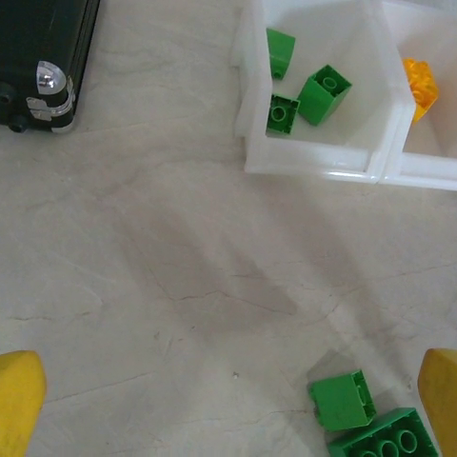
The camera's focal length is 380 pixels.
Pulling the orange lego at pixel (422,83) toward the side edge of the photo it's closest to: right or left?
Right
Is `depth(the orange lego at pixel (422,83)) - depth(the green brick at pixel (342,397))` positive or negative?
Positive
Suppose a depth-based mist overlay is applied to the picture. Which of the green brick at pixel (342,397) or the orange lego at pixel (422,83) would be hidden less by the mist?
The green brick
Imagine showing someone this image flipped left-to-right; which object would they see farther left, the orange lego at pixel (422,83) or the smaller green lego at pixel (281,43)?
The orange lego
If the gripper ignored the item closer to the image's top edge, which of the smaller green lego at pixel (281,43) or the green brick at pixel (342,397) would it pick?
The green brick
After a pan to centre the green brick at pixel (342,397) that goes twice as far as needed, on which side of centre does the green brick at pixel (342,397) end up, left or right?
Left
